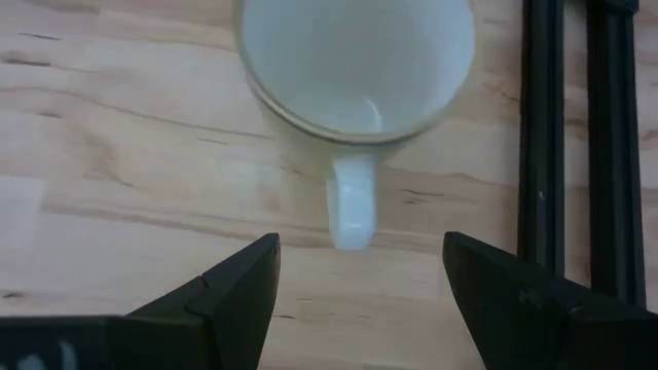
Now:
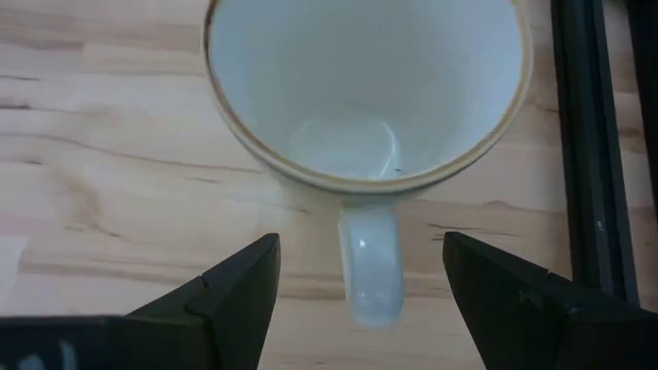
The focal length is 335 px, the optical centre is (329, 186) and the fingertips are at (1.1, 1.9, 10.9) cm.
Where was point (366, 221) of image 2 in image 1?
[353, 169]
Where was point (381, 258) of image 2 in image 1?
[362, 200]
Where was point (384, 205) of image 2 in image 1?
[369, 154]
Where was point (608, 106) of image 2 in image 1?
[558, 98]
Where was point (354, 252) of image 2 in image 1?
[340, 195]
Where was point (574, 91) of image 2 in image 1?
[532, 83]
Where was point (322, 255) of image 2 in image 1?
[311, 210]
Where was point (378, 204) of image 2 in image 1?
[365, 153]
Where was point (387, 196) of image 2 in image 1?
[372, 147]
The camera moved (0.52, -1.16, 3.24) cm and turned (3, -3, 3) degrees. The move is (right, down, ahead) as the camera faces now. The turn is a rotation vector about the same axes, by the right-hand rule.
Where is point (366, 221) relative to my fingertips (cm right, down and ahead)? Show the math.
In image 1: (353, 169)
Lens distortion: small
With the camera's turn undone = (353, 169) rotated by (-3, 3, -3) degrees = (370, 185)
Parallax in y = 185 − 221 = -36 px
Pixels from centre = 185 − 186 = -1 px
Depth = (focal length × move down − pixels from centre × move ahead) ÷ parallax = (335 × (-1.16) − (-1) × 3.24) ÷ (-36) = (-388.6 − (-3.24)) ÷ (-36) = -385.36 ÷ (-36) = 10.7 cm
Right of the camera = (x − centre x) × depth ÷ focal length = (366 − 329) × 10.7 ÷ 335 = 1.2 cm
Down from the camera = (y − centre y) × depth ÷ focal length = (221 − 186) × 10.7 ÷ 335 = 1.1 cm
From the fingertips = (right, down, depth) − fingertips = (1.2, 1.1, 10.7) − (1.1, 1.9, 10.9) = (0.1, -0.8, -0.2) cm
Between the fingers? yes
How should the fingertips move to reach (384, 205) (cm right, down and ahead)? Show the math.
In image 1: (369, 154)
Lens distortion: small
With the camera's turn undone = (369, 154) rotated by (-3, 3, -3) degrees = (385, 169)
Parallax in y = 169 − 205 = -36 px
Pixels from centre = 169 − 186 = -17 px
Depth = (focal length × move down − pixels from centre × move ahead) ÷ parallax = (335 × (-1.16) − (-17) × 3.24) ÷ (-36) = (-388.6 − (-55.08)) ÷ (-36) = -333.52 ÷ (-36) = 9.3 cm
Right of the camera = (x − centre x) × depth ÷ focal length = (384 − 329) × 9.3 ÷ 335 = 1.5 cm
Down from the camera = (y − centre y) × depth ÷ focal length = (205 − 186) × 9.3 ÷ 335 = 0.5 cm
From the fingertips = (right, down, depth) − fingertips = (1.5, 0.5, 9.3) − (1.1, 1.9, 10.9) = (0.4, -1.4, -1.6) cm
Between the fingers? no
